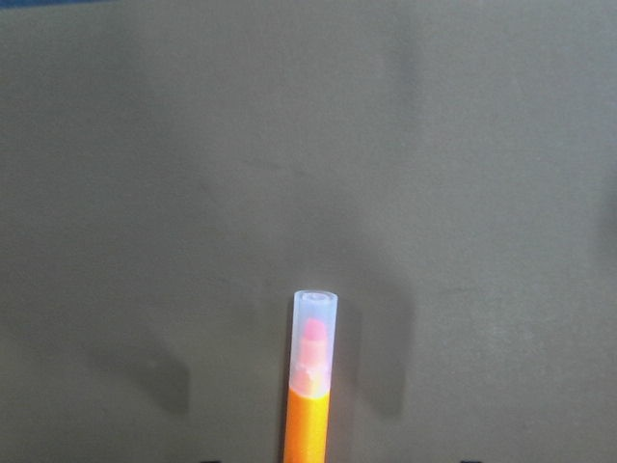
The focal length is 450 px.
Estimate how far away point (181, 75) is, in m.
0.158
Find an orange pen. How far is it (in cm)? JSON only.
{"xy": [313, 306], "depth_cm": 16.0}
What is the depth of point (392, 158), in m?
0.162
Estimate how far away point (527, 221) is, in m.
0.165
